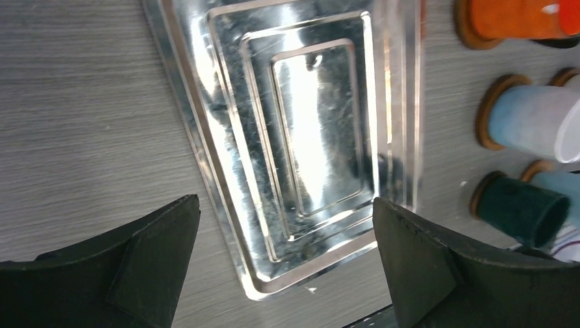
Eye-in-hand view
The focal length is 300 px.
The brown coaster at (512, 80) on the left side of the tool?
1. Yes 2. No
2

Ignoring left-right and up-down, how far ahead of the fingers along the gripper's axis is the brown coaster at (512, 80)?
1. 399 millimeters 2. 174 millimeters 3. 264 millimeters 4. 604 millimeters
3

